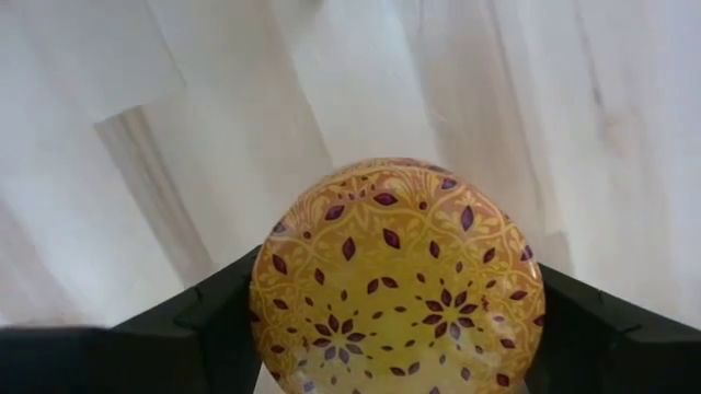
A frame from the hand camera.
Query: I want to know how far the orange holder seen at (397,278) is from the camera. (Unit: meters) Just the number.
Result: 0.072
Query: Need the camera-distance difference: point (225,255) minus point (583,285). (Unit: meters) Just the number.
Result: 0.087
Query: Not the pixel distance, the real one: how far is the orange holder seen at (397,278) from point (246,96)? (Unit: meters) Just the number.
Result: 0.107
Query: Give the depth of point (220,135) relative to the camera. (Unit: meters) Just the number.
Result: 0.150
